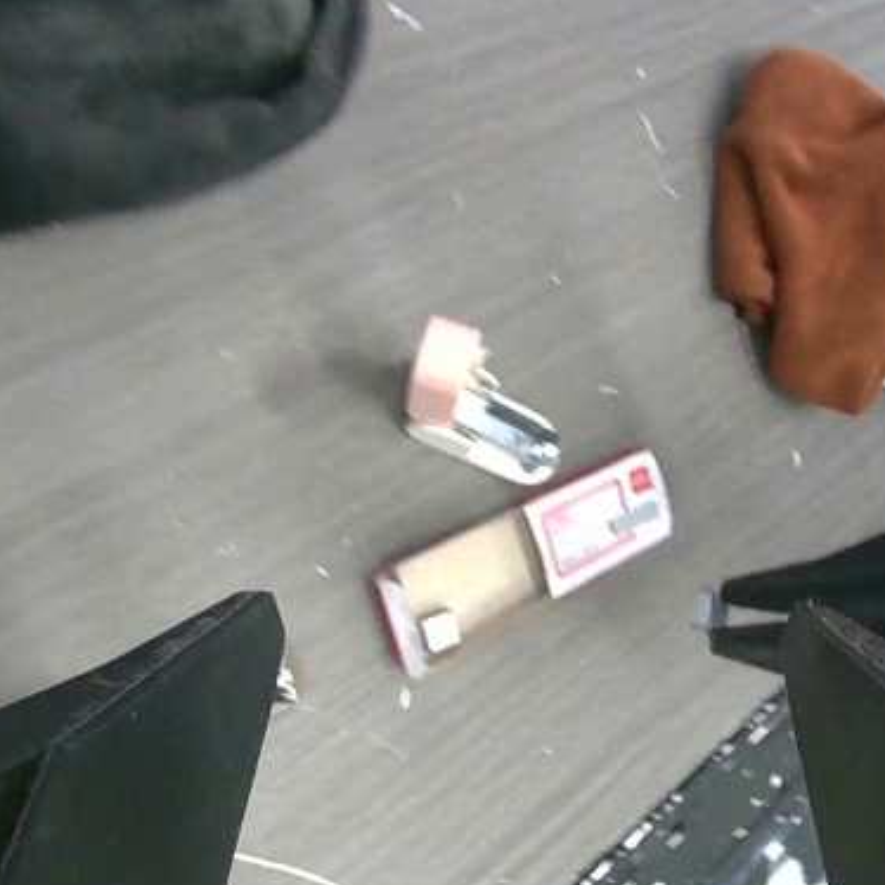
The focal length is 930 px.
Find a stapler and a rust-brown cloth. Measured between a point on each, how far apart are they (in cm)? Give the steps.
Stapler: pixel (512, 431), depth ~ 34.2 cm
Rust-brown cloth: pixel (860, 237), depth ~ 41.4 cm
Difference in the image plane ~ 17.9 cm
Depth difference = 41.4 - 34.2 = 7.2 cm
Total distance = sqrt(difference in the image plane**2 + depth difference**2) = sqrt(17.9**2 + 7.2**2) = 19.3 cm
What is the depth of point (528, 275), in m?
0.365
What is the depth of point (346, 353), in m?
0.321
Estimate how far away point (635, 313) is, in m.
0.397
